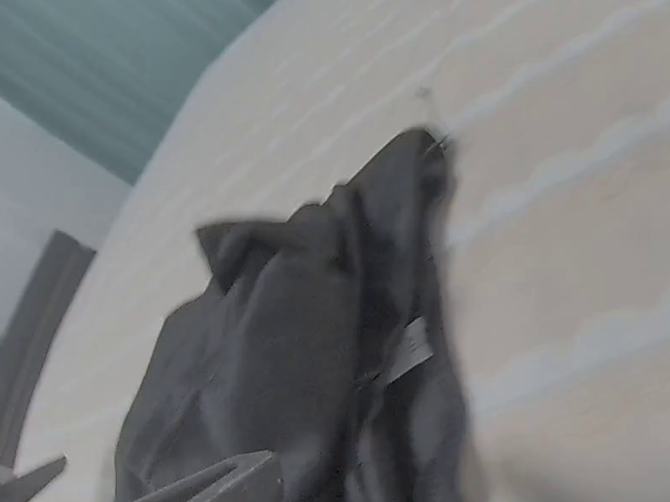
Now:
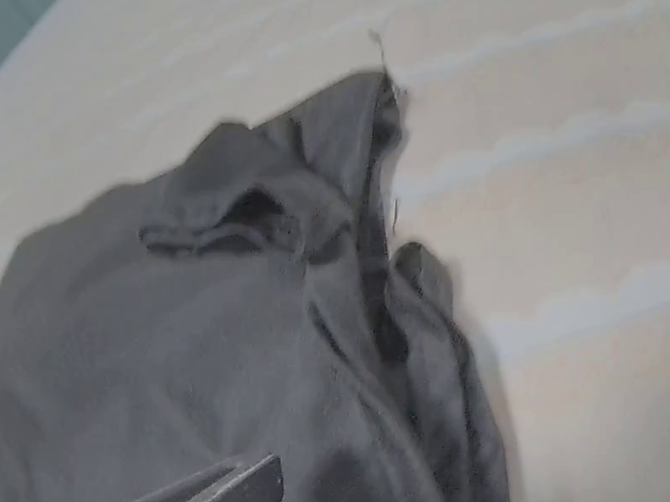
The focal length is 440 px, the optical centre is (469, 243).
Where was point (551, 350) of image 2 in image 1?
[588, 380]
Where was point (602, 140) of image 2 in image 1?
[636, 147]
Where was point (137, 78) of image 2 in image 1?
[247, 168]
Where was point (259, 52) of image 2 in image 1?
[337, 127]
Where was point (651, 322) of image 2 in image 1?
out of view
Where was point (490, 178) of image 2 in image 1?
[529, 211]
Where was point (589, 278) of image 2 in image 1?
[626, 301]
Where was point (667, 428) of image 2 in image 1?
out of view
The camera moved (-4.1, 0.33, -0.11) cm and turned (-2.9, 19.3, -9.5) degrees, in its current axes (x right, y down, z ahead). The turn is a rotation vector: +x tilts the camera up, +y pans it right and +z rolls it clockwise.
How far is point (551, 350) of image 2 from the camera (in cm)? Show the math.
Match in image 1: (588, 380)
Lens distortion: small
With the camera's turn undone = (588, 380) rotated by (2.9, -19.3, 9.5) degrees = (416, 358)
Shift in x = 416 - 551 = -135 px
Pixels from centre = 416 - 469 = -53 px
Depth = (focal length * move right - pixels from centre * move ahead) / shift = (440 * (-4.1) - (-53) * (-0.11)) / (-135) = (-1804 - 5.83) / (-135) = -1809.83 / (-135) = 13.4 cm
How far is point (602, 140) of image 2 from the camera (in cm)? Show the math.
Match in image 1: (636, 147)
Lens distortion: too large to triangulate
Estimated depth ≈ 17.4 cm
